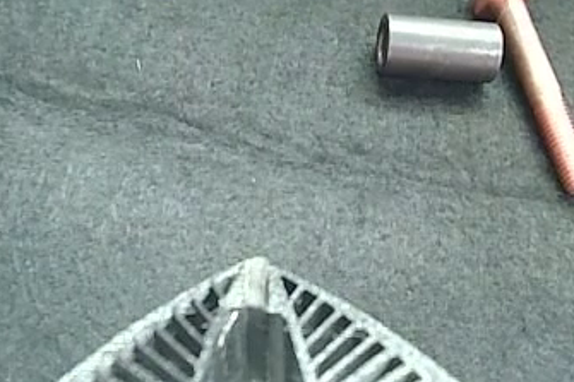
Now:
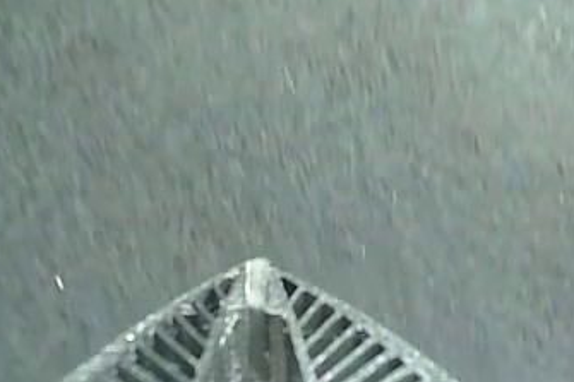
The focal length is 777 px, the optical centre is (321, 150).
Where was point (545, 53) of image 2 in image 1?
[124, 249]
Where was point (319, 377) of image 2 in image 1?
on the gripper
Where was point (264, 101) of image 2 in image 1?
out of view
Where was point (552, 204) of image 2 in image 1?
out of view
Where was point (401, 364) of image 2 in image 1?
on the gripper
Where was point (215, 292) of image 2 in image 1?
on the gripper
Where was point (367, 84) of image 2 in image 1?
out of view
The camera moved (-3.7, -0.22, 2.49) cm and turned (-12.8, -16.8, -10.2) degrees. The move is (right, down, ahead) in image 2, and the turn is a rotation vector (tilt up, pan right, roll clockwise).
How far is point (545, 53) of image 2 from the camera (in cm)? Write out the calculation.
In image 1: (124, 249)
Lens distortion: small
Corrected for the turn = (124, 249) rotated by (12.8, 16.8, 10.2) degrees = (357, 59)
Disparity in x = 357 - 545 = -188 px
Pixels from centre = 357 - 321 = 36 px
Depth = (focal length * move right - pixels from centre * move ahead) / disparity = (777 * (-3.7) - 36 * 2.49) / (-188) = (-2874.9 - 89.64) / (-188) = -2964.54 / (-188) = 15.8 cm
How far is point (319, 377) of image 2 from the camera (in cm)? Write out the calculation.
In image 1: it moves with the camera, so can't triangulate
Estimated depth ~ 9.9 cm
